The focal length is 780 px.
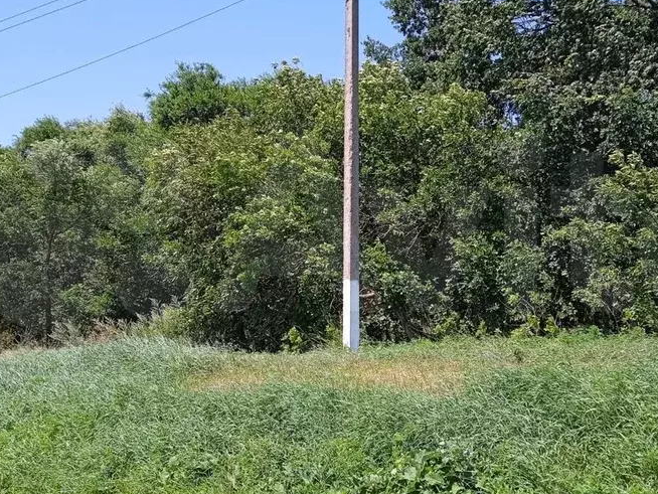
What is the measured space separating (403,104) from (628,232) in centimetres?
520

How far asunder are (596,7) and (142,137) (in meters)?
21.5

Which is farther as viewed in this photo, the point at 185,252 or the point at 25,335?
the point at 25,335

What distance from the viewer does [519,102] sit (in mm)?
15268

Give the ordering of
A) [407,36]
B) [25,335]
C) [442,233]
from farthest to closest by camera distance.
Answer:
[25,335]
[407,36]
[442,233]

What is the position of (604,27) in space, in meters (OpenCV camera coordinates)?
(5.23, -4.17, 14.50)

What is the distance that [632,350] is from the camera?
9.13 metres

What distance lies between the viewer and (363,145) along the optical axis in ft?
53.0

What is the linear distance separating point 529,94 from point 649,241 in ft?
13.8

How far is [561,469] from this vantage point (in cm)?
509

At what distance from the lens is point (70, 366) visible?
11.3 m

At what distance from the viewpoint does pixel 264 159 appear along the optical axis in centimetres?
1599

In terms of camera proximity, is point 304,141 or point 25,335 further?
point 25,335

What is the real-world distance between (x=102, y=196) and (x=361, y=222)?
11.2 metres

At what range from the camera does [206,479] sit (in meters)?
5.98

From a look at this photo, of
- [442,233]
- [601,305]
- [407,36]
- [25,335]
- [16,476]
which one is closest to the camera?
[16,476]

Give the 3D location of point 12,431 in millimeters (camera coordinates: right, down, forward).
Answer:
(-3005, 1752, 7656)

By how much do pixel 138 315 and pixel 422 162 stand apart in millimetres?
9710

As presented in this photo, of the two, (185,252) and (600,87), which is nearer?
(600,87)

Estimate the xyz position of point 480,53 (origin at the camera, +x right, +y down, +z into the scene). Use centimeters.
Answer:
(318, -406, 1617)

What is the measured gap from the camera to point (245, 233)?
15.3 metres

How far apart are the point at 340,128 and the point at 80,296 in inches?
467

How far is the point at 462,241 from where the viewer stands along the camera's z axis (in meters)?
14.9
